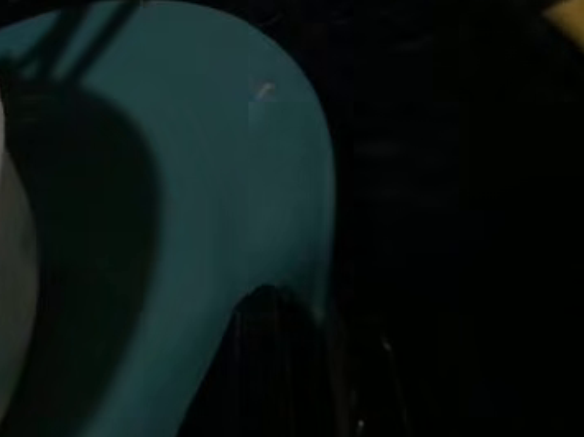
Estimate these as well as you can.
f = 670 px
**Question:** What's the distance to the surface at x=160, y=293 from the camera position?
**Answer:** about 12.2 cm

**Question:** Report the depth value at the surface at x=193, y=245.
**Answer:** about 12.6 cm

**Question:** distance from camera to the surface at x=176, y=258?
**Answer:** about 12.6 cm

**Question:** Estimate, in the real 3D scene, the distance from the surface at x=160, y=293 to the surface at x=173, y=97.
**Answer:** about 4.7 cm

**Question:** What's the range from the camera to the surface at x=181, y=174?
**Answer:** about 13.6 cm

